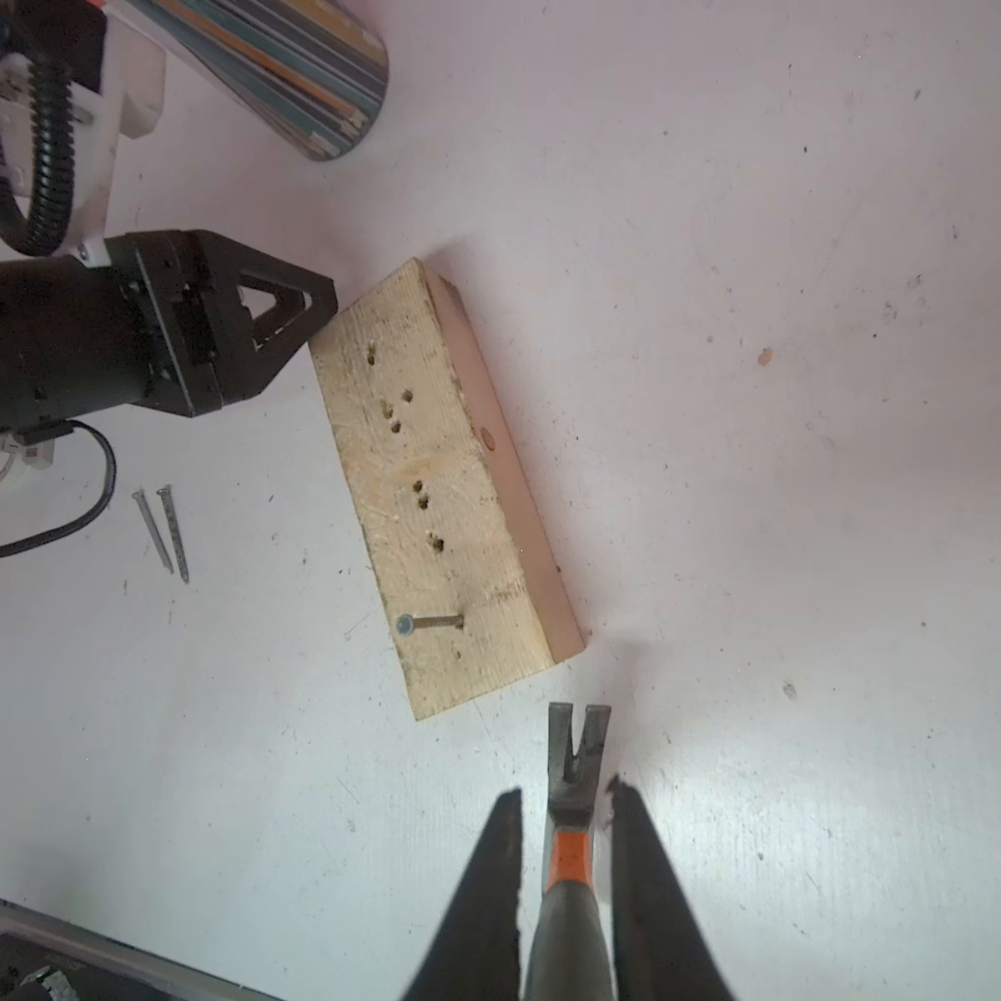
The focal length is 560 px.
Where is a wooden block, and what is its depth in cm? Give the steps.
Location: (446, 512)
Edges: (363, 297), (502, 686)
Size in the image = √((502 - 363)² + (686 - 297)²) = 413 px
Actual size ≈ 19.9 cm
Depth = focal length × actual size / size in the image = 560 × 19.9 / 413 = 27.0 cm
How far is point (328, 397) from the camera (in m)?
0.30
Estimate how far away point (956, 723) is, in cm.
21.7
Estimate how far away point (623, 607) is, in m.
0.27
